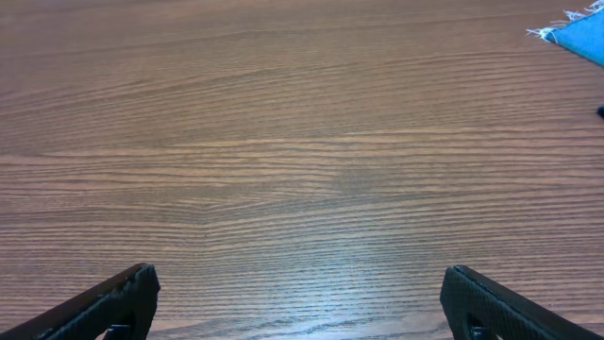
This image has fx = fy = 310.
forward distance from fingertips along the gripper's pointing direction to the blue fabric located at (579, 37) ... 0.310m
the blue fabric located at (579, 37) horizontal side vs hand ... right
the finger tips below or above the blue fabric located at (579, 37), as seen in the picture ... below
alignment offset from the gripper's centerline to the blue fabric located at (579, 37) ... 0.319m to the right and 0.063m up
